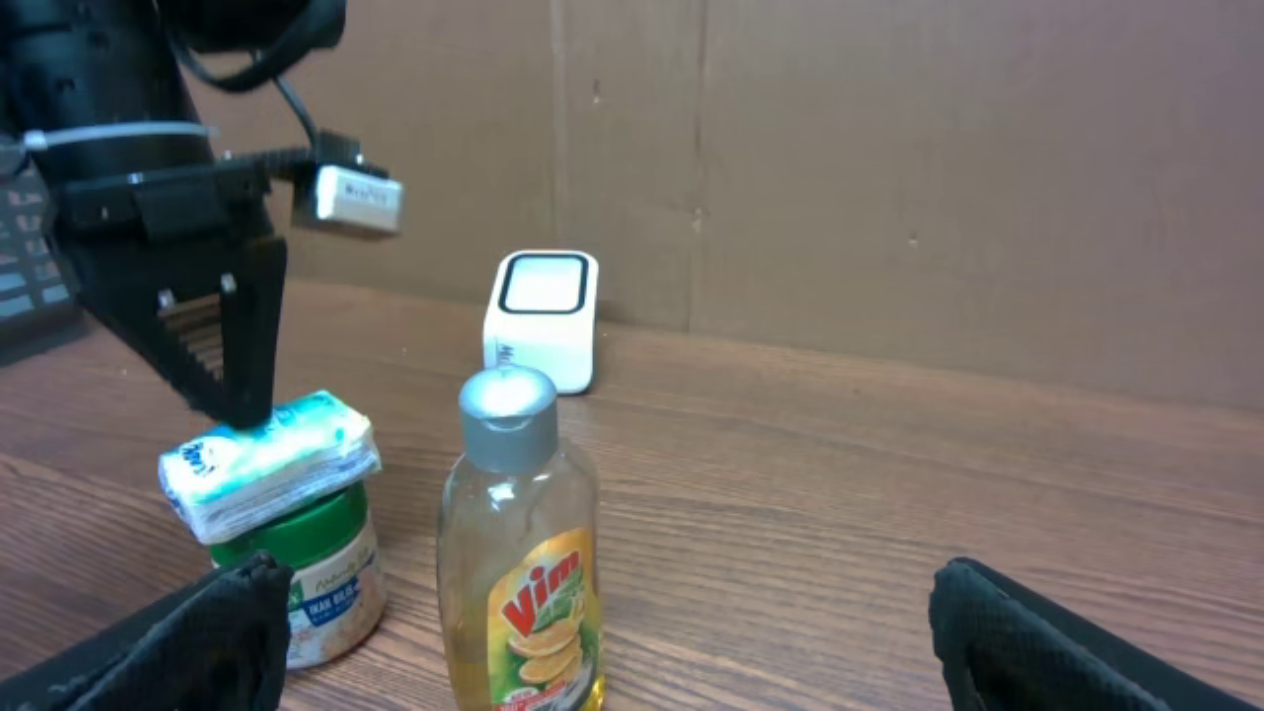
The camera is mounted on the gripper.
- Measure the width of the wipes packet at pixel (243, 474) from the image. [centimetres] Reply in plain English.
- The physical width of the wipes packet at pixel (243, 474) comes out to 3.6 cm.
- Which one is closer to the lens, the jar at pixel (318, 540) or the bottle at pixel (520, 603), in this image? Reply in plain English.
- The jar at pixel (318, 540) and the bottle at pixel (520, 603) differ in depth, and the closer of them is the bottle.
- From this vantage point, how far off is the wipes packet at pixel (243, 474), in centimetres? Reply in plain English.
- The distance between the lens and the wipes packet at pixel (243, 474) is 24.5 cm.
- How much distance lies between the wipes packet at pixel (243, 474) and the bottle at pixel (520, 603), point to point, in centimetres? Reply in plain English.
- The segment joining the wipes packet at pixel (243, 474) and the bottle at pixel (520, 603) has a length of 12.0 cm.
